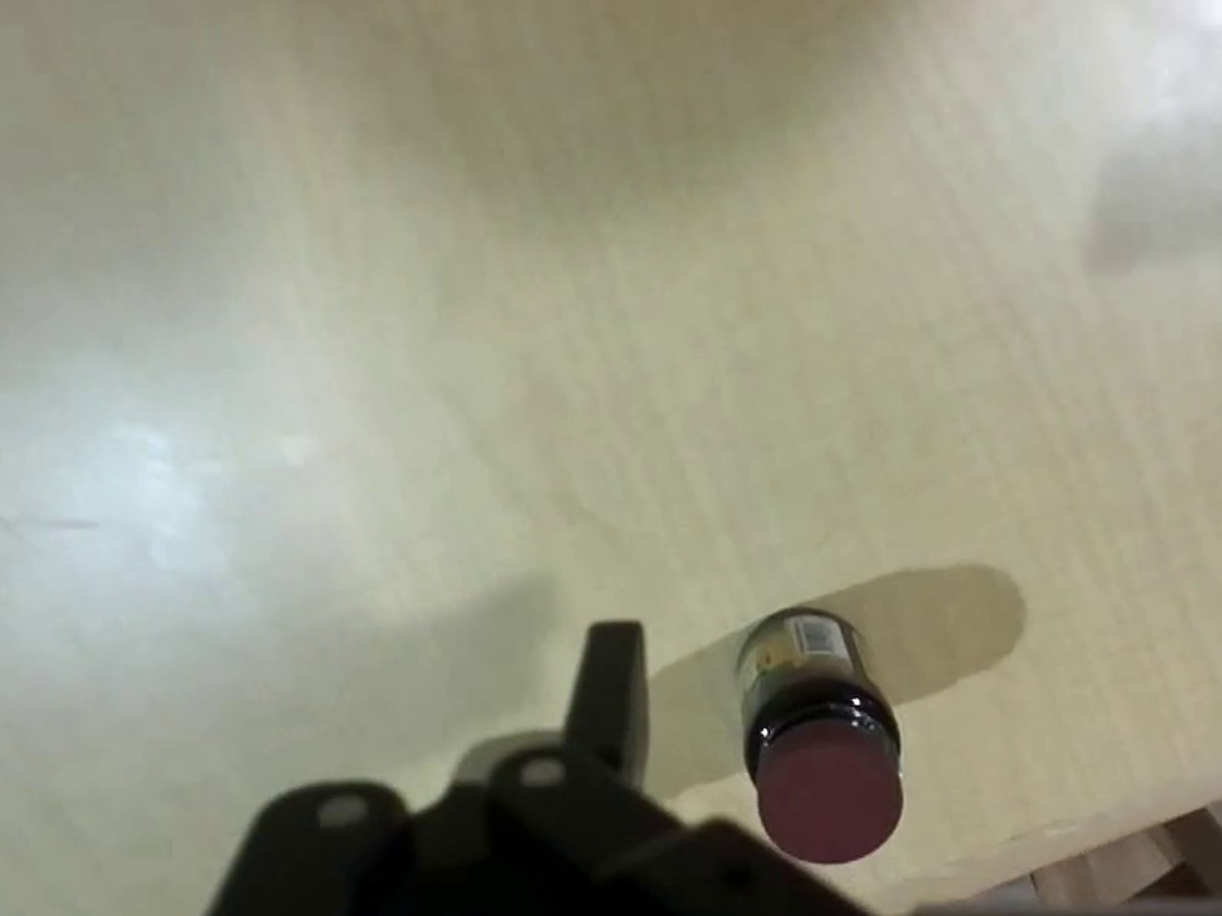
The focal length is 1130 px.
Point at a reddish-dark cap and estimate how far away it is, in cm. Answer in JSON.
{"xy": [830, 773], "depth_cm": 31.1}
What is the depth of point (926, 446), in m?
0.379
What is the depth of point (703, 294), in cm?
36.3
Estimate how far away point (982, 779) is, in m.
0.415
